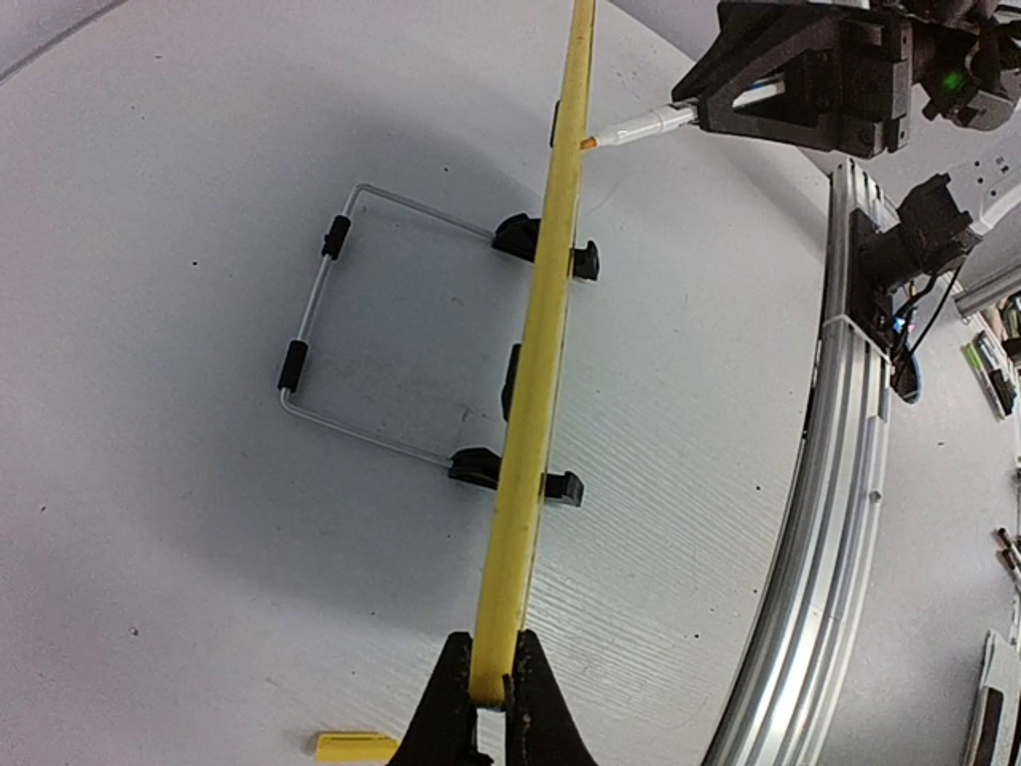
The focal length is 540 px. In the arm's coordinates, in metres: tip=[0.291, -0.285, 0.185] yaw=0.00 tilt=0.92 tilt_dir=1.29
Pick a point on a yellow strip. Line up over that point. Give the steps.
Yellow strip: at (527, 450)
Going straight down, the gripper lands at: (376, 617)
Error right in the picture ≈ -0.006 m, ignoring height (the point only appears right of the landing spot because of the viewpoint)
Error up in the picture ≈ 0.030 m
Picture right, in the arm's axes = (cos(yaw), sin(yaw)) = (cos(0.00), sin(0.00)) = (1.000, 0.000)
Picture up, in the arm's axes = (-sin(yaw), cos(yaw)) = (0.000, 1.000)
Move = error right * picture right + error up * picture up = -0.006 * (1.000, 0.000) + 0.030 * (0.000, 1.000) = (-0.006, 0.030) m
New position = tip + move = (0.291, -0.285) + (-0.006, 0.030) = (0.285, -0.255) m
Length of the move = sqrt((-0.006)^2 + 0.030^2) = 0.031 m
Lined up before moving (within 0.02 m)? 0.031 >= 0.02, so no
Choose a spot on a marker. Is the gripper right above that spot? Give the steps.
Marker: at (664, 118)
Going straight down, the gripper lands at: (376, 617)
Error right in the picture ≈ 0.065 m
Error up in the picture ≈ 0.169 m
Picture right, in the arm's axes = (cos(yaw), sin(yaw)) = (cos(0.00), sin(0.00)) = (1.000, 0.000)
Picture up, in the arm's axes = (-sin(yaw), cos(yaw)) = (0.000, 1.000)
Move = error right * picture right + error up * picture up = 0.065 * (1.000, 0.000) + 0.169 * (0.000, 1.000) = (0.065, 0.169) m
New position = tip + move = (0.291, -0.285) + (0.065, 0.169) = (0.356, -0.116) m
Length of the move = sqrt(0.065^2 + 0.169^2) = 0.181 m
Lined up (within 0.02 m)? 0.181 >= 0.02, so no
